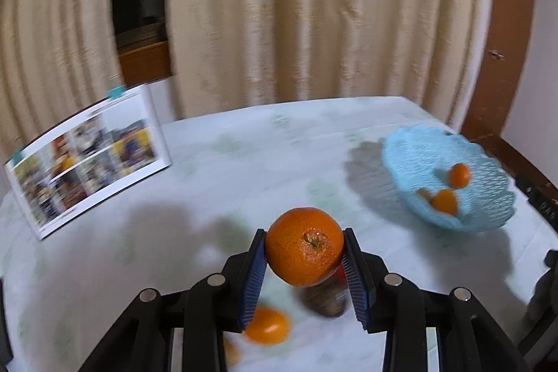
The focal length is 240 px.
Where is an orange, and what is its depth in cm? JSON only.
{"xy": [304, 251], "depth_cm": 9.6}
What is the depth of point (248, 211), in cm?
28.0
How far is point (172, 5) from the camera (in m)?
0.372
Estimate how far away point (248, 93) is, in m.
0.590
